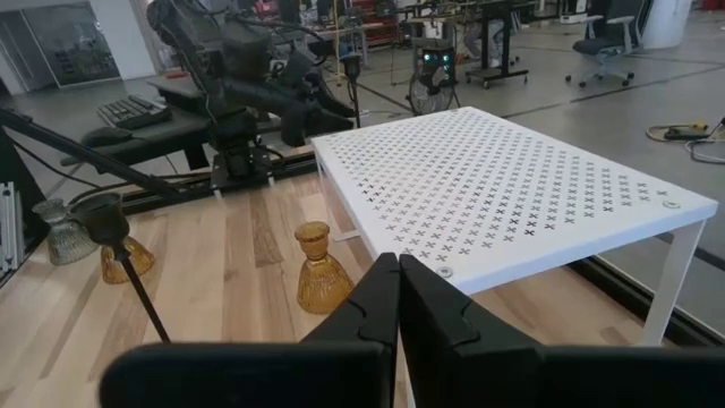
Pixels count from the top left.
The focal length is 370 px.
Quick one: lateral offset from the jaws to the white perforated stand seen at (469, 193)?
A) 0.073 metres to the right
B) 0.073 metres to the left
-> A)
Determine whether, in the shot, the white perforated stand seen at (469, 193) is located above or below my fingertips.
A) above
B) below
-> A)
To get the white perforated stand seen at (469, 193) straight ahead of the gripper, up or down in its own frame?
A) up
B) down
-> B)
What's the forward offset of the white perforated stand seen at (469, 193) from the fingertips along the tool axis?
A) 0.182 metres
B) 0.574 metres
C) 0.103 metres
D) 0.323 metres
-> A)
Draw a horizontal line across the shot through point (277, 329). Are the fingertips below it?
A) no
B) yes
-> A)
